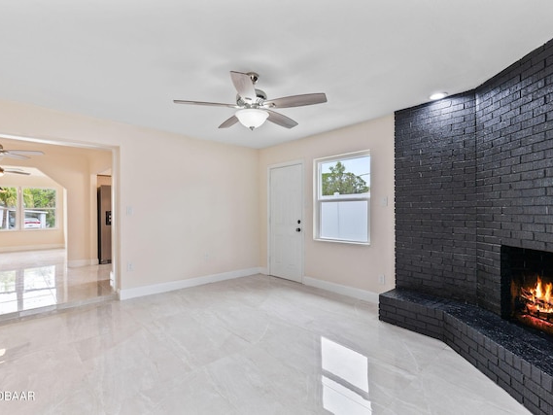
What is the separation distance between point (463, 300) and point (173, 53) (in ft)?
11.8

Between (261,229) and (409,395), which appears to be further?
(261,229)

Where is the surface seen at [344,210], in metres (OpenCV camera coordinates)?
(1.01, 0.04, 4.34)

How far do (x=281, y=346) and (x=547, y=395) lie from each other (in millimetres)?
1813

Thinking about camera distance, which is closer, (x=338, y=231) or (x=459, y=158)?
(x=459, y=158)

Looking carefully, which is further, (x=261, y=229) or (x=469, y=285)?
(x=261, y=229)

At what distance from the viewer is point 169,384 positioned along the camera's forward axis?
81.3 inches

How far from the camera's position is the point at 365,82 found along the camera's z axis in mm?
2791

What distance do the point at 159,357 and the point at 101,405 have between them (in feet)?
2.09

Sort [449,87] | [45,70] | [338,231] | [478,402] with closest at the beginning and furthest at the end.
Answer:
[478,402], [45,70], [449,87], [338,231]

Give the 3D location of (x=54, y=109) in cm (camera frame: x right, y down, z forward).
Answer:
(-265, -117, 337)

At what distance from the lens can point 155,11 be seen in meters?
1.75

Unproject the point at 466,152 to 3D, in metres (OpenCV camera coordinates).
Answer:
(1.97, -0.57, 3.06)

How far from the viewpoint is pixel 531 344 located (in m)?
2.14

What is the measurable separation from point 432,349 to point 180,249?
3.57 meters

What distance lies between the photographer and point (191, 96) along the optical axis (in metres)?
3.03

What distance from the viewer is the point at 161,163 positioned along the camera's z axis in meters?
4.40

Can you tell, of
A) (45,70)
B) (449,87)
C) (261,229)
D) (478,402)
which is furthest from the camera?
(261,229)

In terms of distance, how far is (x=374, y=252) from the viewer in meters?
3.92

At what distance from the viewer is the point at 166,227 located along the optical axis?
14.6 ft

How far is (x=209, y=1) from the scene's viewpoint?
5.50 ft

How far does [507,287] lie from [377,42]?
239cm

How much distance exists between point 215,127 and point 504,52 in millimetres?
3295
